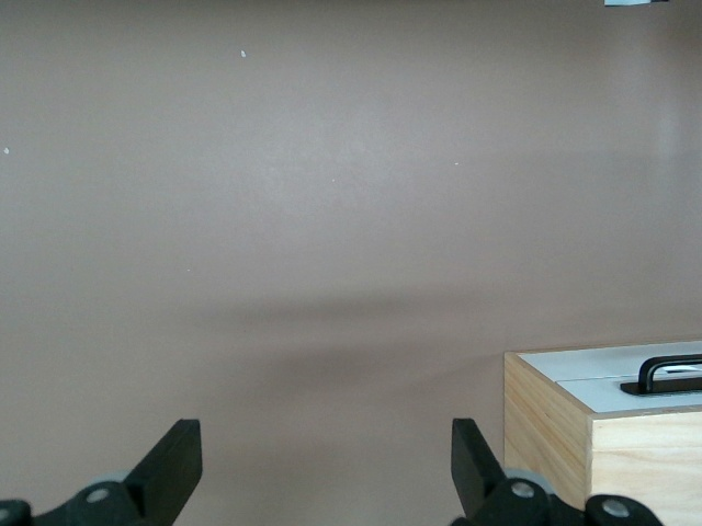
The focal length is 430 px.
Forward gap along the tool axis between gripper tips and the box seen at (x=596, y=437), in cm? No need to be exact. 22
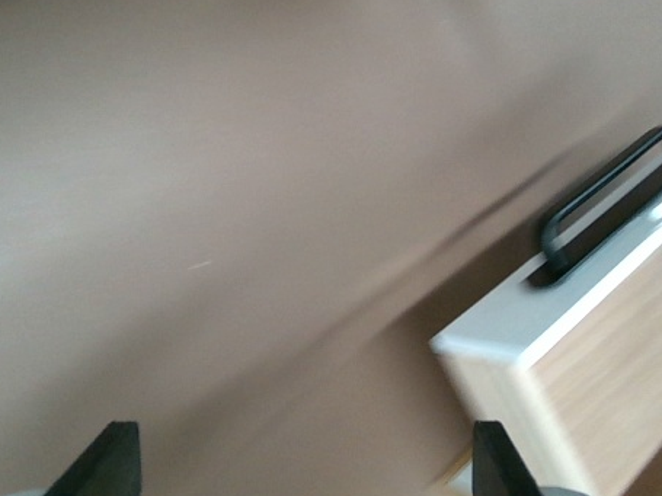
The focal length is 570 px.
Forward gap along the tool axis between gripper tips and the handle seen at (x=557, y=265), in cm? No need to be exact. 19
